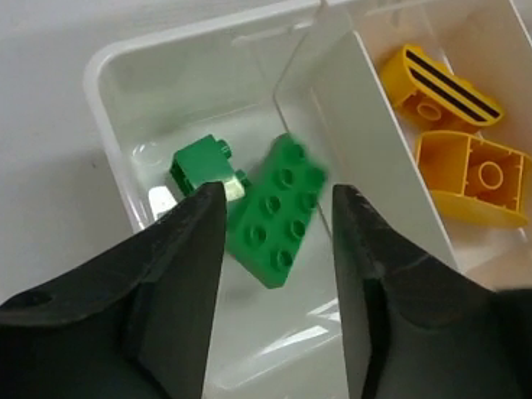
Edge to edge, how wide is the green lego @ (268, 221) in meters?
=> 0.030 meters.
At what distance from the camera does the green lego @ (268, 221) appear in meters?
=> 0.233 meters.
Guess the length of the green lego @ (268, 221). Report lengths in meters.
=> 0.058 meters.
